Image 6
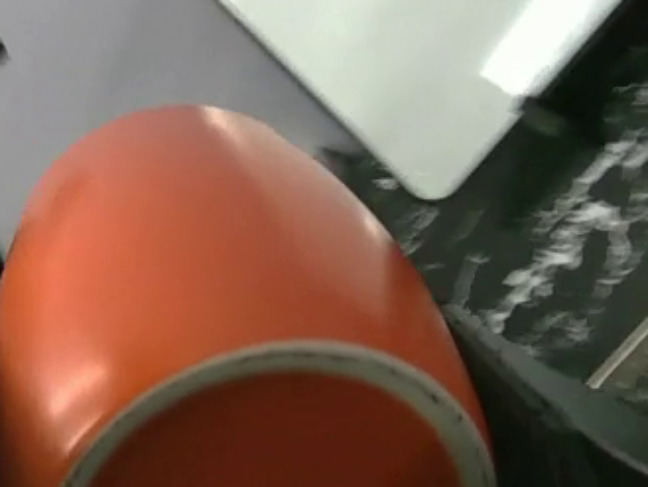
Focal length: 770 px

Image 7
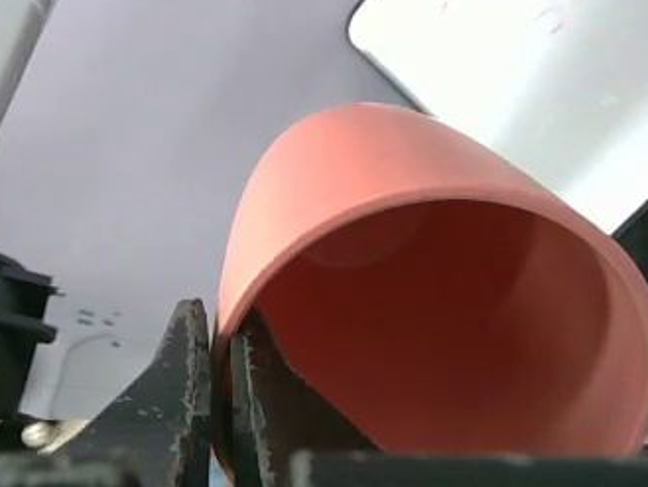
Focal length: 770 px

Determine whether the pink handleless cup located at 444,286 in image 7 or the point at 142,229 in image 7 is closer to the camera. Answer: The pink handleless cup located at 444,286 in image 7
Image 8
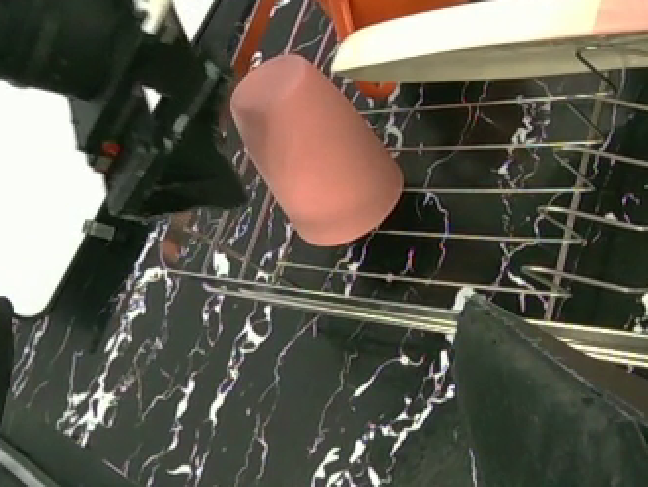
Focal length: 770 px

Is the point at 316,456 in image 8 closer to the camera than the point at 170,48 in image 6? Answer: Yes
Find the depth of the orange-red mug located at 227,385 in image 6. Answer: Approximately 8.6 cm
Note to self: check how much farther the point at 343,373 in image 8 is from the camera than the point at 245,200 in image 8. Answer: Approximately 7.1 cm
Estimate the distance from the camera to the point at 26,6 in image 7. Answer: Approximately 32.9 cm
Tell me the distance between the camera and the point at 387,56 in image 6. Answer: Approximately 54.1 cm
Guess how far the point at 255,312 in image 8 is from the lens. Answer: Approximately 56.3 cm
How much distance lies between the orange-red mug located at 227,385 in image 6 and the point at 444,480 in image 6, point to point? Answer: Approximately 3.1 cm
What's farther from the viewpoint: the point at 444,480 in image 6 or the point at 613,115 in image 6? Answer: The point at 613,115 in image 6
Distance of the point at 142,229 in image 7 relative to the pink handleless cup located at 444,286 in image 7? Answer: Approximately 60.8 cm
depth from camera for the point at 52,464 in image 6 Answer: Approximately 8.5 cm
